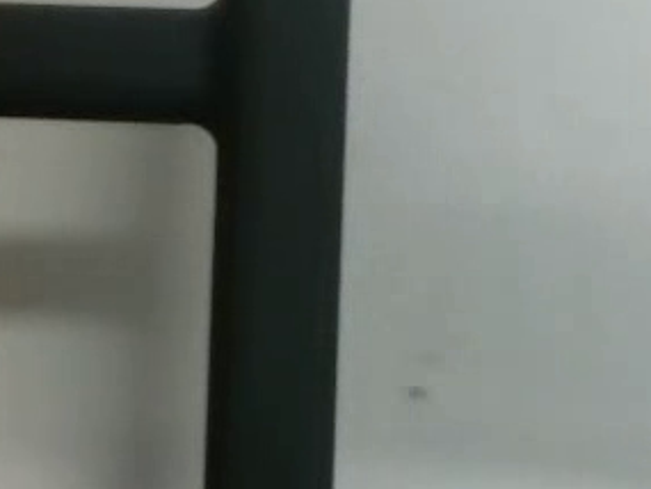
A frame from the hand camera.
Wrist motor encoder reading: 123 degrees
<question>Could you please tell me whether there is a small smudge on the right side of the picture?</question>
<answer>Yes, there is a small dark smudge on the right side.</answer>
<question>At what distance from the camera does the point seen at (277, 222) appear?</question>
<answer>0.134 m.</answer>
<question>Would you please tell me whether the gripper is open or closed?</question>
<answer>I can't tell whether the gripper is open or closed, because no gripper fingers can be clearly made out in the picture.</answer>
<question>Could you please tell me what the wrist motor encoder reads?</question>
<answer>The wrist motor encoder reads 123 degrees.</answer>
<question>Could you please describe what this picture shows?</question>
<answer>The picture is a blurry close-up of a thick black vertical bar joined by a horizontal black bar on its left, with pale grey areas on either side.</answer>
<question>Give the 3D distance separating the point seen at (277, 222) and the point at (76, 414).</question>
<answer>0.112 m.</answer>
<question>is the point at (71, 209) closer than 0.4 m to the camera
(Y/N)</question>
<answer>Y.</answer>
